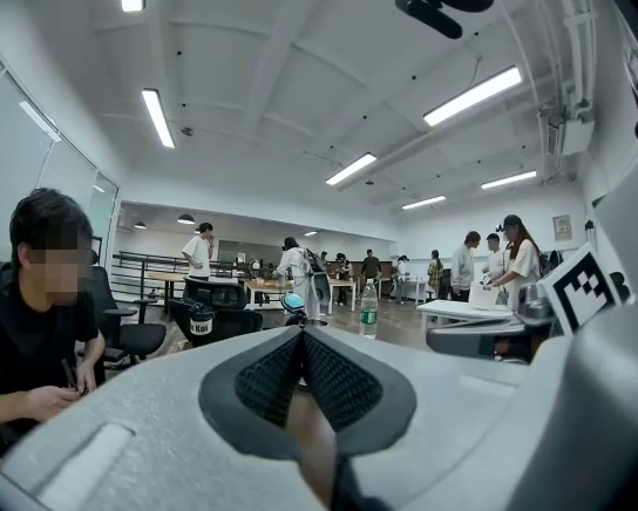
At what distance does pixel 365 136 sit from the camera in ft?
9.900

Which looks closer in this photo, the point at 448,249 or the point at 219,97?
the point at 219,97

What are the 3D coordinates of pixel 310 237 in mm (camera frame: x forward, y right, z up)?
(5884, -293, 609)

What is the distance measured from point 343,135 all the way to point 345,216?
241.0 centimetres

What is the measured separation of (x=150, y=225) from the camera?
11.508ft

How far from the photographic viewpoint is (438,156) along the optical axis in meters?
3.135

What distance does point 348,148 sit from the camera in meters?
3.412

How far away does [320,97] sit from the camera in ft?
7.224

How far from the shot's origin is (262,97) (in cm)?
211.9

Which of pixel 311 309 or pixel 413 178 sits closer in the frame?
pixel 311 309

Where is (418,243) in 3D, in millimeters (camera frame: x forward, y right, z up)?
(5494, 3277, 365)

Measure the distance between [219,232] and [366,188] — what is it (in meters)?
4.562

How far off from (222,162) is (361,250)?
4937 mm

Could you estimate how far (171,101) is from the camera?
5.589ft

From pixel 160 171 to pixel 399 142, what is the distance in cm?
509.1

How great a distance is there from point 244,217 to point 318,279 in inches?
99.73

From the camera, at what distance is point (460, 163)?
3174 millimetres

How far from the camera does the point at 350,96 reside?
7.028 ft

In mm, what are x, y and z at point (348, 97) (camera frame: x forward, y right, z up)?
(2168, 523, 2460)

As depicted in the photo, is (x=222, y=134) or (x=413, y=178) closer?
(x=222, y=134)

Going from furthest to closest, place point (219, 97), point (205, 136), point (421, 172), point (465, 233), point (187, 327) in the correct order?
point (465, 233)
point (421, 172)
point (205, 136)
point (219, 97)
point (187, 327)

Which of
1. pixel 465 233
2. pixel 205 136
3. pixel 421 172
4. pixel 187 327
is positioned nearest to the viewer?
pixel 187 327

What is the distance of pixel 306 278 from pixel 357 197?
152.58 inches
